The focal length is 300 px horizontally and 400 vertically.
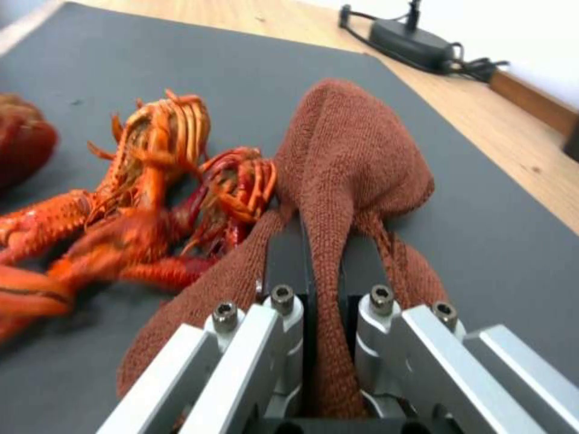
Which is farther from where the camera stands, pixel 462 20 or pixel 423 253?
pixel 462 20

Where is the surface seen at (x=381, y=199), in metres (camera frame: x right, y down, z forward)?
(0.042, -0.007, 0.135)

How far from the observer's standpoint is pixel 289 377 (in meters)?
0.084

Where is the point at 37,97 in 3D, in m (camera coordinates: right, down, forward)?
(-0.168, -0.060, 0.194)

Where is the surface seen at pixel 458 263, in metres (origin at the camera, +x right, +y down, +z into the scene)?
(0.096, 0.019, 0.167)

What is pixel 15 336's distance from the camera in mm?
99

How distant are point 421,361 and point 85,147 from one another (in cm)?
18.9

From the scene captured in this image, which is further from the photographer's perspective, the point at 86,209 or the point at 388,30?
the point at 388,30

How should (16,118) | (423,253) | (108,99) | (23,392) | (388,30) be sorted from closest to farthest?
(23,392), (16,118), (423,253), (108,99), (388,30)

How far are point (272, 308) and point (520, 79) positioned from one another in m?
0.549

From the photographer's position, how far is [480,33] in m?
0.554

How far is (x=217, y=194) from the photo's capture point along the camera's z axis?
137 mm

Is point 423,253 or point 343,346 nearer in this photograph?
point 343,346

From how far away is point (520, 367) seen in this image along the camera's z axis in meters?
0.063

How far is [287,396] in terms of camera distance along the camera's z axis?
0.086 m

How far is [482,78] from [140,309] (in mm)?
568

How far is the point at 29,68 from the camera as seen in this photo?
0.218 meters

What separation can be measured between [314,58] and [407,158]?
267mm

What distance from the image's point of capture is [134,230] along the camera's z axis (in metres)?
0.120

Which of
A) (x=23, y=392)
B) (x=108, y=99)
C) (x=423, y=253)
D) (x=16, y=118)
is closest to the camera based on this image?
(x=23, y=392)

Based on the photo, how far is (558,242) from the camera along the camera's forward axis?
205 millimetres

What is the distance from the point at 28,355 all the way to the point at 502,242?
24.4cm
